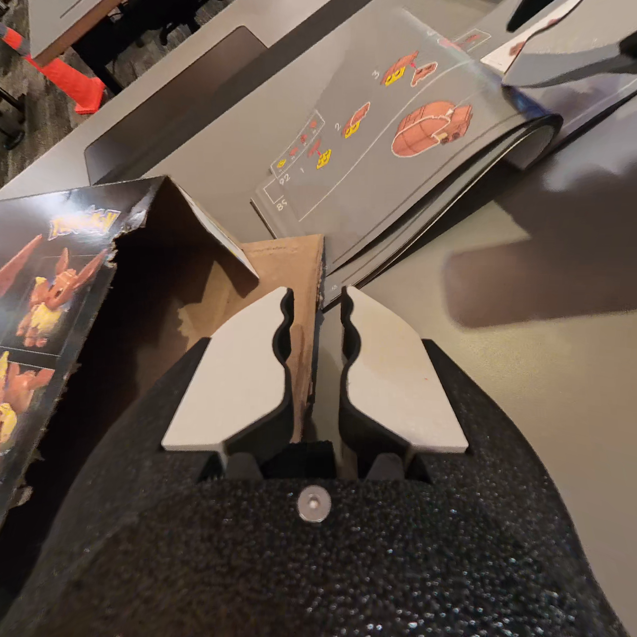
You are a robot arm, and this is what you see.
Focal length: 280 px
* **the spot at <44, 378> z-depth:** 13.1 centimeters
* **the spot at <138, 435> depth (from camera):** 6.4 centimeters
* **depth at the spot at <575, 288>:** 14.3 centimeters
* **depth order the spot at <624, 18> vs the spot at <238, 79> - farther:** the spot at <238, 79>
* **depth reading for the spot at <2, 296>:** 16.9 centimeters
* **range the spot at <44, 378> to the spot at <2, 296>:** 8.5 centimeters
* **dist the spot at <138, 435> to the spot at <238, 79>:** 37.3 centimeters
